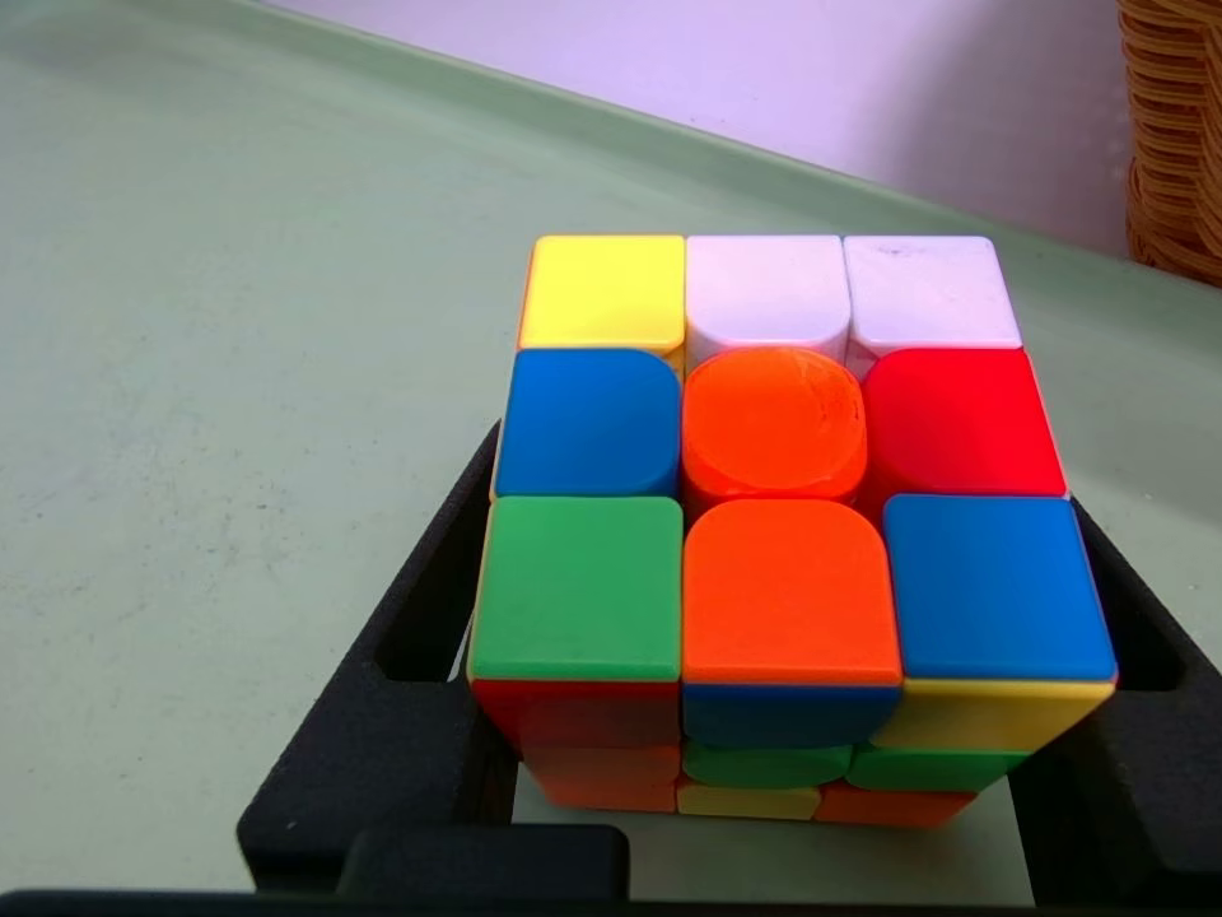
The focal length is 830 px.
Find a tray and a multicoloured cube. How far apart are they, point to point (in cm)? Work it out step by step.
Tray: at (205, 201), depth ≈ 20.4 cm
Multicoloured cube: at (788, 638), depth ≈ 7.1 cm
Difference across the image ≈ 14.9 cm
Depth difference = 20.4 - 7.1 = 13.3 cm
Total distance = sqrt(difference across the image^2 + depth difference^2) = sqrt(14.9^2 + 13.3^2) = 20.0 cm
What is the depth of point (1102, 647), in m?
0.070
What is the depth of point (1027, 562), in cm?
7.4
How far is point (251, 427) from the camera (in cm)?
16.3
